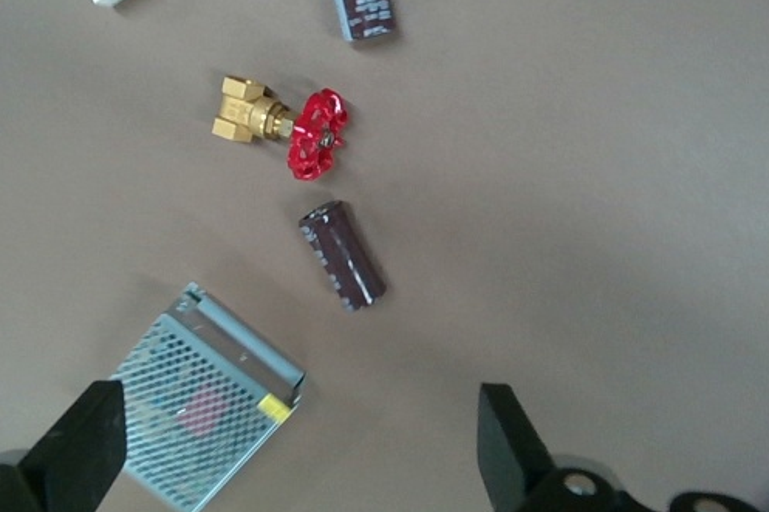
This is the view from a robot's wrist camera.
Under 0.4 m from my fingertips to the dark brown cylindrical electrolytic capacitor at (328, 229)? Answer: yes
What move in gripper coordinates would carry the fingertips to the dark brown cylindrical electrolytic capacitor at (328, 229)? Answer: Right: 0.4 cm, up: 2.3 cm, forward: 18.4 cm.
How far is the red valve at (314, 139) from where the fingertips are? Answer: About 17.7 cm.
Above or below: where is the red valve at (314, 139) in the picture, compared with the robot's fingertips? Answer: Above.
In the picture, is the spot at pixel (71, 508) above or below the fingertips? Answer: Below.
